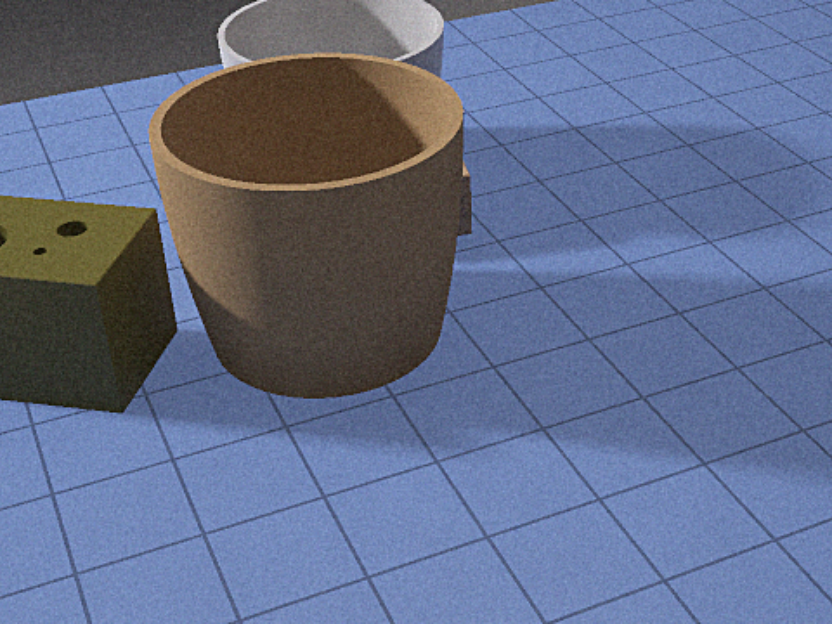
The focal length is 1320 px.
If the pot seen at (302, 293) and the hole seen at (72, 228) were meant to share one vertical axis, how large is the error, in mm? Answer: approx. 105 mm
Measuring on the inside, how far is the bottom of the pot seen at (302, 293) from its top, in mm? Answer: approx. 102 mm
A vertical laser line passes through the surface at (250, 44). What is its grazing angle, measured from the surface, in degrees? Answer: approx. 6 degrees
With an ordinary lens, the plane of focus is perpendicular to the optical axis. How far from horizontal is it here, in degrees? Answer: approx. 56 degrees
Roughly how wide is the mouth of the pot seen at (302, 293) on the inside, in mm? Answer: approx. 122 mm
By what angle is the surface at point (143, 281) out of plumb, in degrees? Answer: approx. 0 degrees
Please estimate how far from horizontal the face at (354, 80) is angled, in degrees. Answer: approx. 89 degrees
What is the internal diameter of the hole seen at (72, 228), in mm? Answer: approx. 13 mm
